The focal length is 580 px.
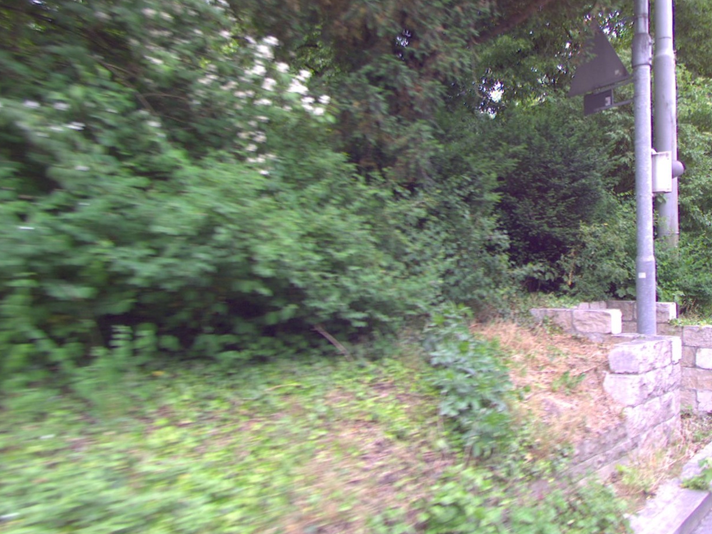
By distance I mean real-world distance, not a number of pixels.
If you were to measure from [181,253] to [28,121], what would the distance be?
2.67 feet

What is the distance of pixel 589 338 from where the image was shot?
18.0ft

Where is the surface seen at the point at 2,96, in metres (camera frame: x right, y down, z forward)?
(-1.52, -0.71, 2.67)

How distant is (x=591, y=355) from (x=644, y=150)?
232 cm

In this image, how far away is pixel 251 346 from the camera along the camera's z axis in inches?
131

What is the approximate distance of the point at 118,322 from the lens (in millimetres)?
3499

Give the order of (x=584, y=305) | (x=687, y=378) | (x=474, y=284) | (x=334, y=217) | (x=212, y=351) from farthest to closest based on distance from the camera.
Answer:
(x=687, y=378) → (x=584, y=305) → (x=474, y=284) → (x=334, y=217) → (x=212, y=351)

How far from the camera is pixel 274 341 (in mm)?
3443

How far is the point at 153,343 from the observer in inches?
110

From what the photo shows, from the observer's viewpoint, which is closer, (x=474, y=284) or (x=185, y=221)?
(x=185, y=221)

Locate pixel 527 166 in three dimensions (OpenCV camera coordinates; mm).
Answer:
(2178, -1226, 7191)

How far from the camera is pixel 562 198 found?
23.9ft

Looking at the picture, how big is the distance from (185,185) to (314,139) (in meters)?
1.43

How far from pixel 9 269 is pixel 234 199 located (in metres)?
1.15

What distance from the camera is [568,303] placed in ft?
19.3

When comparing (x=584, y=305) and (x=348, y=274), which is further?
(x=584, y=305)

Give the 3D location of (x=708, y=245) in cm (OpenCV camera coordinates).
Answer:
(512, -31, 799)

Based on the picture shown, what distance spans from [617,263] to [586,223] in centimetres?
78

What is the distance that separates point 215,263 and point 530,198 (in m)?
5.13

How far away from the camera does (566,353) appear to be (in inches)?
193

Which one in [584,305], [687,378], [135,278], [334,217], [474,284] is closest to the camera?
[135,278]

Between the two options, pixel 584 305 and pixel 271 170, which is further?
pixel 584 305

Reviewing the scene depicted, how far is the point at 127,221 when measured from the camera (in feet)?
9.21
